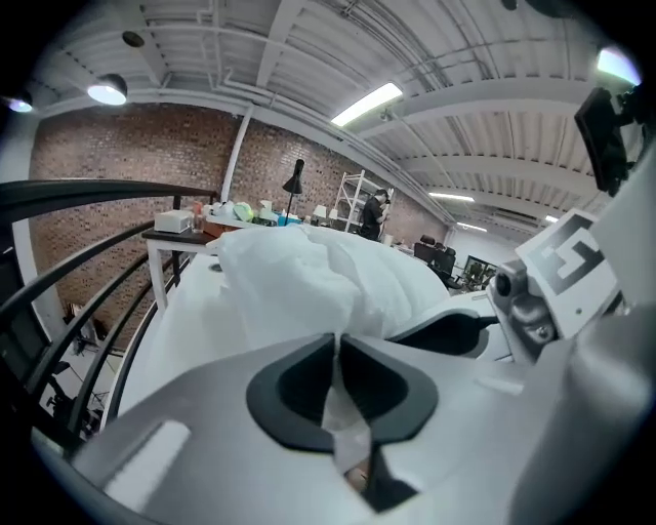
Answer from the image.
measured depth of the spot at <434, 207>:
4.90 m
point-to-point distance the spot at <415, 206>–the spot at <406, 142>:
2.51 m
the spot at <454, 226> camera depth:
5.16 m
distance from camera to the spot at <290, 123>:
2.24 m
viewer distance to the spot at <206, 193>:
1.63 m
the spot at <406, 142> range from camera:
2.59 m
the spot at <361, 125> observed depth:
2.31 m
